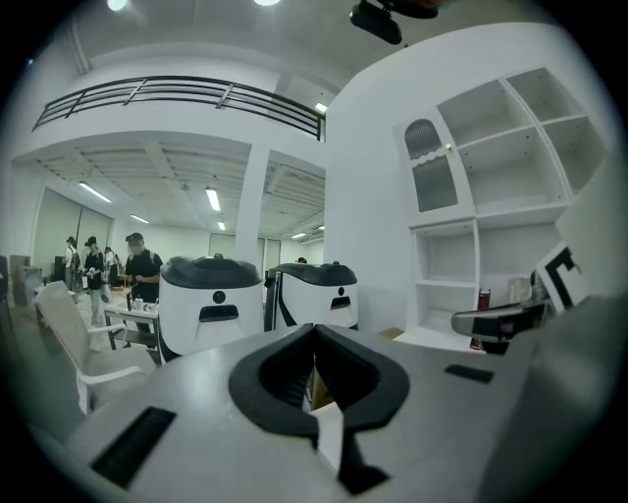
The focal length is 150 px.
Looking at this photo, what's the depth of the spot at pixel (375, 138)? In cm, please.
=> 111.9 centimetres
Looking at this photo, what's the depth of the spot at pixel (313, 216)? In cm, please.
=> 444.6 centimetres
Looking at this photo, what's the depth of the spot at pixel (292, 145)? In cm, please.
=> 163.6 centimetres
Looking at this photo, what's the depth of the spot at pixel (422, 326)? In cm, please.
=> 60.7 centimetres
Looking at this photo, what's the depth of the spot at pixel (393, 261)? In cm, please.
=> 95.2 centimetres
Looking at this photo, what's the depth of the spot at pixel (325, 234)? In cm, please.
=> 177.4 centimetres
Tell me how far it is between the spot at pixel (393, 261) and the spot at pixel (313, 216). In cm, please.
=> 370.9 centimetres
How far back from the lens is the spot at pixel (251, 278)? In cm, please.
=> 69.3 centimetres
